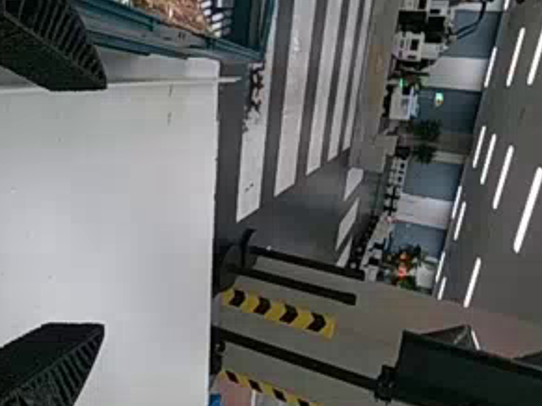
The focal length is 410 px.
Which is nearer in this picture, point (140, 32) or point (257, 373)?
point (140, 32)

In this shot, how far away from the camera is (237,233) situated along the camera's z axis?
2.877 meters

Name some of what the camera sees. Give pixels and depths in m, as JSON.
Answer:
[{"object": "basket", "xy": [170, 41], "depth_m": 0.299}]

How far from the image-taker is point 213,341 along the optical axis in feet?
8.879

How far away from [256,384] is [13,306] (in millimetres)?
2757

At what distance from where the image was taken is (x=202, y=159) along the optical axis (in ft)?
2.217

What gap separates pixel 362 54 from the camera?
5.840m

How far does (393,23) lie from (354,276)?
549.9 centimetres

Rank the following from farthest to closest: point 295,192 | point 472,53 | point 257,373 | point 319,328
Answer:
point 472,53
point 295,192
point 257,373
point 319,328

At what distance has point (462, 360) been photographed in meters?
1.659

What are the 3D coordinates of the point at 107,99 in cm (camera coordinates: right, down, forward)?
(-18.5, -11.7, 45.0)

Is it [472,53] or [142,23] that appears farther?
[472,53]

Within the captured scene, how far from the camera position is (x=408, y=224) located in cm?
1445.7

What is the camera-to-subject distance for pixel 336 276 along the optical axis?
3.359m

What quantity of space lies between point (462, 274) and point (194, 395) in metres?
9.922

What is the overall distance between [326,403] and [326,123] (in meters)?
3.029

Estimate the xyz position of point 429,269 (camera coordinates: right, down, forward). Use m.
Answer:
(5.178, 2.174, 13.371)

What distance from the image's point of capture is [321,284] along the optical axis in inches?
130.94
